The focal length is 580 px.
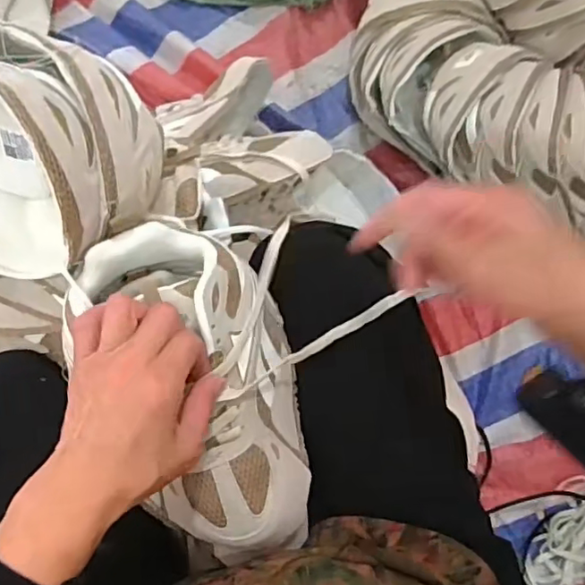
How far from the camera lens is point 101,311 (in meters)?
0.35

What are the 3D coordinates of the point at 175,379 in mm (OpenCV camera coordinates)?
(-69, 52, 329)

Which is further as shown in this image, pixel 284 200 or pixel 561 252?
pixel 284 200

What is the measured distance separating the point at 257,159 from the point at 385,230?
25.1 centimetres

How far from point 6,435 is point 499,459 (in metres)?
0.65

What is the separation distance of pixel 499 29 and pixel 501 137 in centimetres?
16.6

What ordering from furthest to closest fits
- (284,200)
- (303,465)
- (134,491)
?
1. (284,200)
2. (303,465)
3. (134,491)

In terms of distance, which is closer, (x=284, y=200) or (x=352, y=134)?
(x=284, y=200)

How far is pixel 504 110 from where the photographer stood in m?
0.73

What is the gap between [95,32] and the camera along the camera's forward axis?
2.970 ft

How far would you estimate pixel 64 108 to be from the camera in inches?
13.54

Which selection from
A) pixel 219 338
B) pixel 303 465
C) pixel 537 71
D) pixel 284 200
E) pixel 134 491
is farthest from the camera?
pixel 537 71

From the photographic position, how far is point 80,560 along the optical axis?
286 mm

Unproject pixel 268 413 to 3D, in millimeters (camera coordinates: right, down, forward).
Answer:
(-19, 88, 411)

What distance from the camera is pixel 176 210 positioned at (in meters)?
0.47

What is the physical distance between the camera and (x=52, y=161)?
33.1cm

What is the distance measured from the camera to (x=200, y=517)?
1.290ft

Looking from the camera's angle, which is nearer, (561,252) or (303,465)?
(561,252)

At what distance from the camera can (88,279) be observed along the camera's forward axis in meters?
0.39

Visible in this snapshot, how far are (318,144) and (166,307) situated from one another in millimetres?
312

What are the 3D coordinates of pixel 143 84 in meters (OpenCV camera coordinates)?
(-0.229, -0.304, 0.896)

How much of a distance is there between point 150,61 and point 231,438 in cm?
69.0
